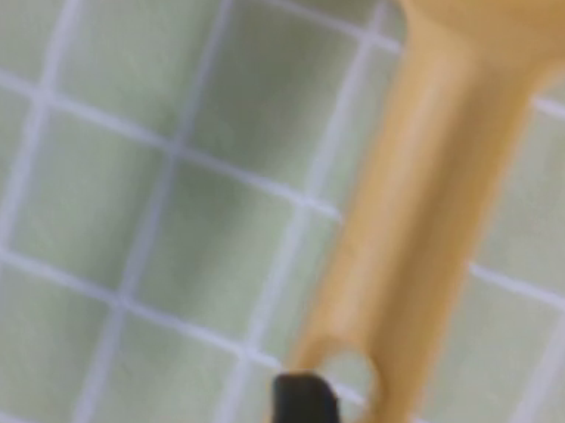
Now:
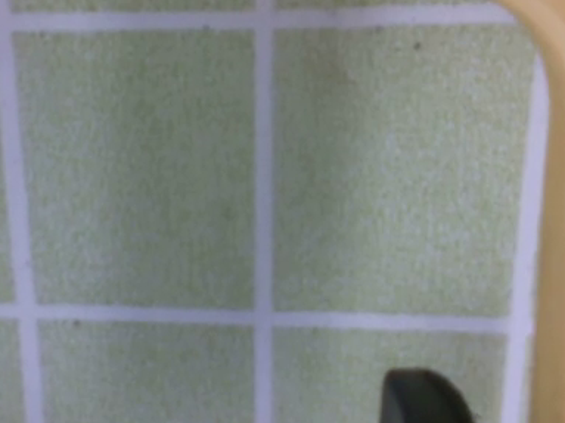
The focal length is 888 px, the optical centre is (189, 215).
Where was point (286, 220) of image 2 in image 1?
out of view
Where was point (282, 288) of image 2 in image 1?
out of view
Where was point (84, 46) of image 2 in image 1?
out of view
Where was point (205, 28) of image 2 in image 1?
out of view
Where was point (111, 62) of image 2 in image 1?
out of view
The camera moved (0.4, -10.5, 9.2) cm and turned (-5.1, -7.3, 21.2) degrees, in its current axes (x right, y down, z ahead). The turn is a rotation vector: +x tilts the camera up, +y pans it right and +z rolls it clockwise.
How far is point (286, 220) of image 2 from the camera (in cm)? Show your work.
In image 1: out of view, so can't triangulate
Depth ~ 14.1 cm
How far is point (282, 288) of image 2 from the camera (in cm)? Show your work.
In image 1: out of view, so can't triangulate
Depth ~ 14.5 cm
